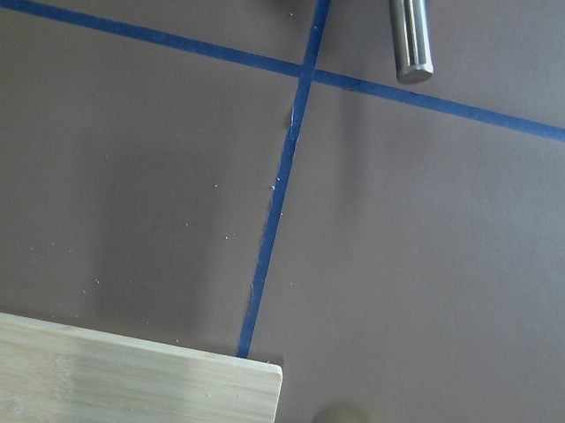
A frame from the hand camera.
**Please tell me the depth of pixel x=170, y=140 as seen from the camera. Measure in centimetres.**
33.0

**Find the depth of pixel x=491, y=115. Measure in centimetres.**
33.6

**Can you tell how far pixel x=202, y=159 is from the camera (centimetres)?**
33.2

